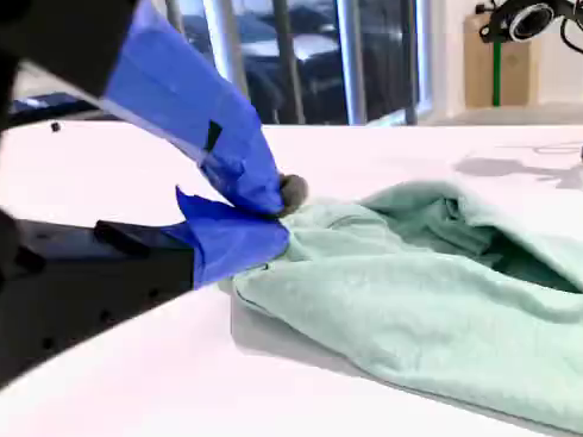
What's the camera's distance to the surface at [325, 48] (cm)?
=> ~297.4 centimeters
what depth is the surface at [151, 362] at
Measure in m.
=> ~0.212 meters
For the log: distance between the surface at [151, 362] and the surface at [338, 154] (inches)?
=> ~18.2 inches
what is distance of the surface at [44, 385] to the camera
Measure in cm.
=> ~20.8 centimeters
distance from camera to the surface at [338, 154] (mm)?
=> ~633 millimeters
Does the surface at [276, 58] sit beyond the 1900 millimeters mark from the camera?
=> yes
